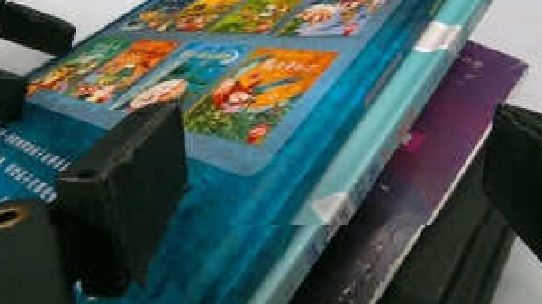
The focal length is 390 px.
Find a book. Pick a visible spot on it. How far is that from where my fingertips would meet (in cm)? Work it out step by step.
Where the fingertips would meet: at (332, 132), depth: about 11.2 cm
Book: at (330, 204), depth: about 10.4 cm
Forward = object depth - fingertip depth = 10.4 - 11.2 = -0.8 cm
Right of the fingertips: about -0.1 cm
Down from the fingertips: about 1.9 cm
Total distance = sqrt(forward^2 + right^2 + down^2) = sqrt((-0.8)^2 + (-0.1)^2 + 1.9^2) = 2.1 cm
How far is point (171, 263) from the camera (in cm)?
9.9
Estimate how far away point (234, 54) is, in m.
0.175
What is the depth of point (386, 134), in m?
0.119
